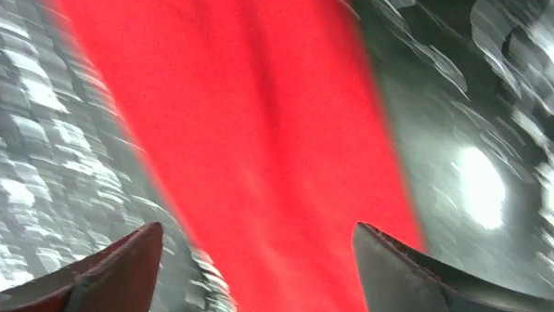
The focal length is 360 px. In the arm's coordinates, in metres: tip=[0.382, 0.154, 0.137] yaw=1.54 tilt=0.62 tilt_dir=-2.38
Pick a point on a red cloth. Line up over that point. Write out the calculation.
Red cloth: at (229, 59)
Spot straight below the gripper: (340, 142)
Gap right in the image ≈ -0.082 m
Gap up in the image ≈ 0.051 m
Image right, in the arm's axes = (cos(yaw), sin(yaw)) = (cos(1.54), sin(1.54)) = (0.031, 1.000)
Image up, in the arm's axes = (-sin(yaw), cos(yaw)) = (-1.000, 0.031)
Move = gap right × image right + gap up × image up = -0.082 × (0.031, 1.000) + 0.051 × (-1.000, 0.031) = (-0.054, -0.080) m
Goal = tip + move = (0.382, 0.154) + (-0.054, -0.080) = (0.328, 0.074) m
Length of the move = √((-0.054)² + (-0.080)²) = 0.097 m
Lined up before moving (within 0.02 m)? 0.097 ≥ 0.02, so no
